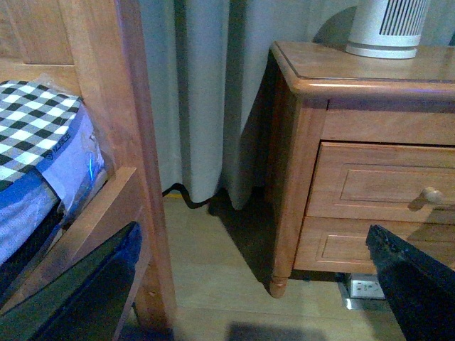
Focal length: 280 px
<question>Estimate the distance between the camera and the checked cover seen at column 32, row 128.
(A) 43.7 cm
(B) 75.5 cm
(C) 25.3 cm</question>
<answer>C</answer>
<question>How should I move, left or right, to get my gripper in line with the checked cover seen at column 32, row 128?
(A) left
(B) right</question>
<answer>A</answer>
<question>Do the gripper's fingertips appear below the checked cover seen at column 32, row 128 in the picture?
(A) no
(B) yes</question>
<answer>B</answer>
